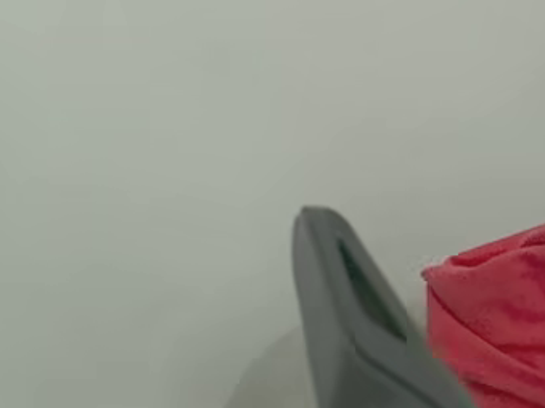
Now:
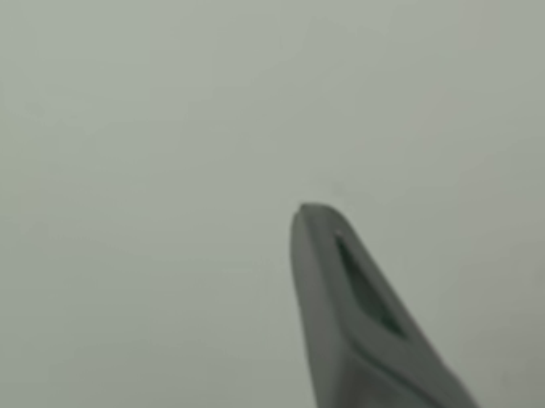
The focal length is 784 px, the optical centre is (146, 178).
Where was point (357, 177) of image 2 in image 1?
[223, 44]
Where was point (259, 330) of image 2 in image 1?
[121, 193]
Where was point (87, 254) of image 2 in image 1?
out of view
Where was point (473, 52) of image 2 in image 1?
out of view
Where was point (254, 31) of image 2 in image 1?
out of view
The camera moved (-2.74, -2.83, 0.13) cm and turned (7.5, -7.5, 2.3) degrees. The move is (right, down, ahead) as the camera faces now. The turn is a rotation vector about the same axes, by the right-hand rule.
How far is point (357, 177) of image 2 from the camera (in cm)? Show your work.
In image 1: (223, 44)
Lens distortion: small
Corrected for the turn = (223, 44) rotated by (-7.5, 7.5, -2.3) degrees = (323, 141)
Parallax in y = 141 - 177 = -36 px
Pixels from centre = 141 - 178 = -37 px
Depth = (focal length * move down - pixels from centre * move ahead) / parallax = (784 * (-2.83) - (-37) * 0.13) / (-36) = (-2218.72 - (-4.81)) / (-36) = -2213.91 / (-36) = 61.5 cm
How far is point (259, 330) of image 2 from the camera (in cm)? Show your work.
In image 1: (121, 193)
Lens distortion: small
Corrected for the turn = (121, 193) rotated by (-7.5, 7.5, -2.3) degrees = (227, 296)
Parallax in y = 296 - 330 = -34 px
Pixels from centre = 296 - 178 = 118 px
Depth = (focal length * move down - pixels from centre * move ahead) / parallax = (784 * (-2.83) - 118 * 0.13) / (-34) = (-2218.72 - 15.34) / (-34) = -2234.06 / (-34) = 65.7 cm
